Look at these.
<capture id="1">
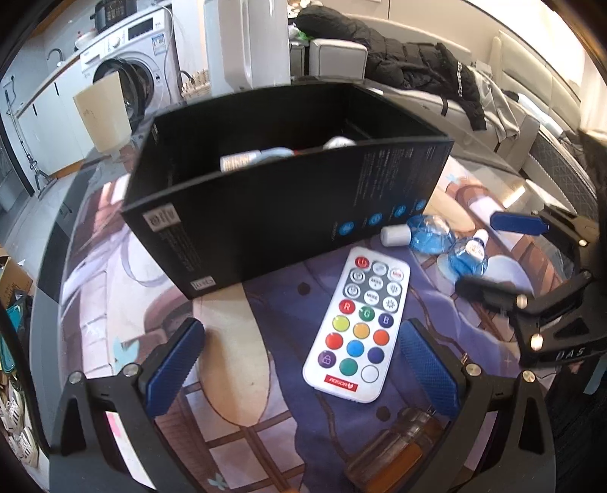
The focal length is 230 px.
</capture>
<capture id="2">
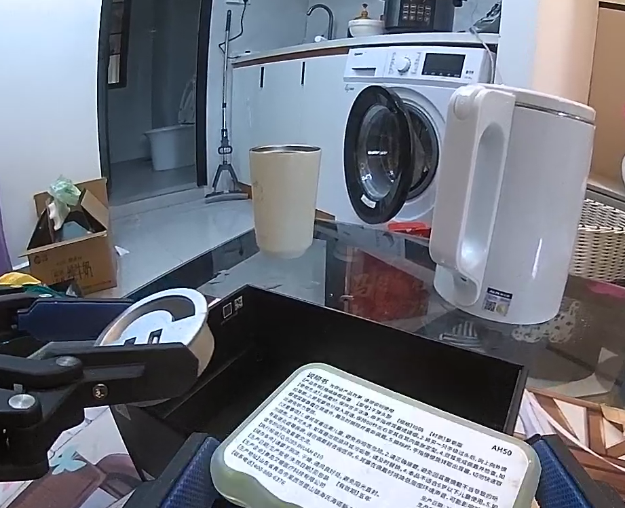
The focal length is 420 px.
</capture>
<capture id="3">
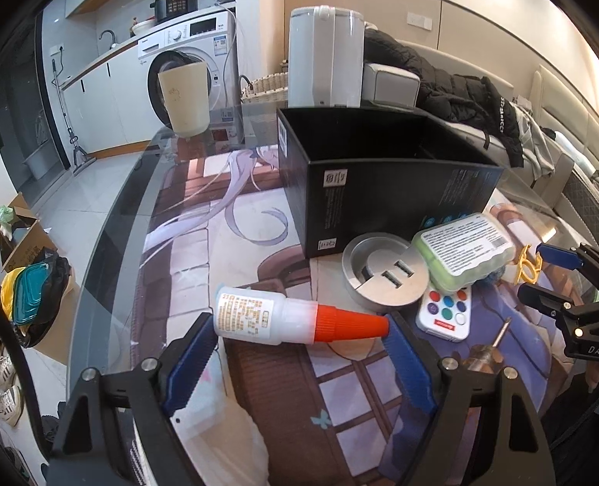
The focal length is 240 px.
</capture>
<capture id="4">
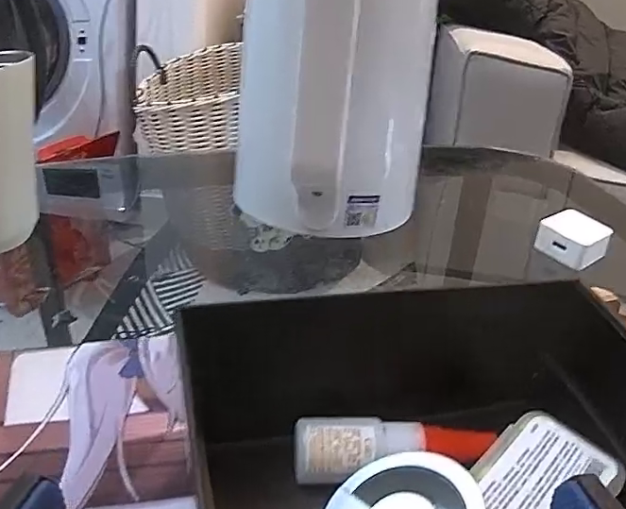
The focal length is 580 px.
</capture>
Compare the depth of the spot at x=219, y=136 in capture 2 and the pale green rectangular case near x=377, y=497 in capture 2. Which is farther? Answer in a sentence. For the spot at x=219, y=136 in capture 2 versus the pale green rectangular case near x=377, y=497 in capture 2, the deeper object is the spot at x=219, y=136 in capture 2.
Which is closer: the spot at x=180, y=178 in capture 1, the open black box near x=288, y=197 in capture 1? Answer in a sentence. Comparing the spot at x=180, y=178 in capture 1 with the open black box near x=288, y=197 in capture 1, the nearer to the camera is the open black box near x=288, y=197 in capture 1.
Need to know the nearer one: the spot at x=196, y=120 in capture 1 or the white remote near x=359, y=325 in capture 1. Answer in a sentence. Comparing how far the spot at x=196, y=120 in capture 1 and the white remote near x=359, y=325 in capture 1 are from the camera, the nearer is the white remote near x=359, y=325 in capture 1.
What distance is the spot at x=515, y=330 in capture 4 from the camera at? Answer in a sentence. Seen from the camera, the spot at x=515, y=330 in capture 4 lies at a depth of 24.2 centimeters.
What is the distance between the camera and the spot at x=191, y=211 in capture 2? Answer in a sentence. Along the camera's viewing axis, the spot at x=191, y=211 in capture 2 is 233.7 centimeters out.
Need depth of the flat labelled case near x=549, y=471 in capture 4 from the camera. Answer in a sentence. The range from the camera to the flat labelled case near x=549, y=471 in capture 4 is 19.5 centimeters.
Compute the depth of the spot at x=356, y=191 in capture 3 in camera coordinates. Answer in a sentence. The camera sees the spot at x=356, y=191 in capture 3 at a depth of 13.2 centimeters.
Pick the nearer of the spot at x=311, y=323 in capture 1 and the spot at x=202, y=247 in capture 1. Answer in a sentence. Comparing the spot at x=311, y=323 in capture 1 with the spot at x=202, y=247 in capture 1, the nearer to the camera is the spot at x=202, y=247 in capture 1.
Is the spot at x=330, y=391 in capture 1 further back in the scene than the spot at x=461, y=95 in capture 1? No.
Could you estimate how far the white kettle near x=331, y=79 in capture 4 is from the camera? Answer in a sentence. Along the camera's viewing axis, the white kettle near x=331, y=79 in capture 4 is 31.4 centimeters out.
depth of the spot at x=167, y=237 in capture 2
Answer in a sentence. The spot at x=167, y=237 in capture 2 appears at a camera distance of 194.3 centimeters.
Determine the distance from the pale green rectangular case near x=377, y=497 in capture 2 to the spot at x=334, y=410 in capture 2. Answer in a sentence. From the pale green rectangular case near x=377, y=497 in capture 2 to the spot at x=334, y=410 in capture 2 it is 3.0 centimeters.
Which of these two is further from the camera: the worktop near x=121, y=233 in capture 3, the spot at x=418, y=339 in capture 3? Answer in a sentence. Ranking the worktop near x=121, y=233 in capture 3 and the spot at x=418, y=339 in capture 3 by depth, the farther comes out as the worktop near x=121, y=233 in capture 3.
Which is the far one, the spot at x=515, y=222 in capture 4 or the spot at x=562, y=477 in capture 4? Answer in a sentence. Between the spot at x=562, y=477 in capture 4 and the spot at x=515, y=222 in capture 4, the one that lies farther from the camera is the spot at x=515, y=222 in capture 4.
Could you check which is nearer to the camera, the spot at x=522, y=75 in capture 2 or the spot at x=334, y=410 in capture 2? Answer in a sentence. Comparing how far the spot at x=522, y=75 in capture 2 and the spot at x=334, y=410 in capture 2 are from the camera, the nearer is the spot at x=334, y=410 in capture 2.
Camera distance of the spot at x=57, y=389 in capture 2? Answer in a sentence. Looking through the camera, the spot at x=57, y=389 in capture 2 is about 9.5 centimeters away.
